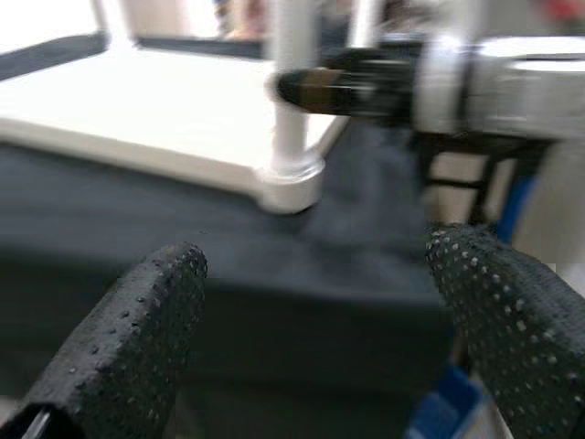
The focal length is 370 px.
Operator: Depth ordering question: the point at (281, 232) in front of the point at (398, 297) relative to the camera?
Robot: No.
Operator: Depth ordering question: the point at (489, 58) in front of the point at (493, 286) relative to the camera?
Robot: No.
Operator: Depth ordering question: the point at (364, 245) in front of the point at (174, 263) relative to the camera?
Robot: No.
Operator: Looking at this photo, what's the depth of the point at (413, 89) in centimetres? A rough figure will do. Digits only.
Robot: 26
Operator: Roughly how far is the point at (493, 286) from the point at (281, 232) in the actual scene in centimetres? A rough figure will do. Digits only.
Robot: 30
Operator: how far the point at (413, 89) from the point at (364, 245)
(Unit: centimetres) A rough figure will do. Digits only.
Robot: 15
